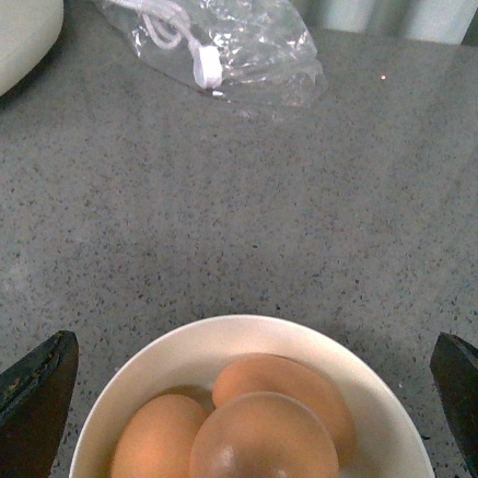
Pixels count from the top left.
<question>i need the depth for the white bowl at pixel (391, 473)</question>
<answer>15.2 centimeters.</answer>
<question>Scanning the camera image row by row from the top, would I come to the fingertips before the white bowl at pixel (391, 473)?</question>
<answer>Yes.</answer>
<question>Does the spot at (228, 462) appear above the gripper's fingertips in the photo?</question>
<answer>No.</answer>
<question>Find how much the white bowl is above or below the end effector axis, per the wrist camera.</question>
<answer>Down: 7.5 centimeters.</answer>
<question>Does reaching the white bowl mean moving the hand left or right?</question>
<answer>Right.</answer>
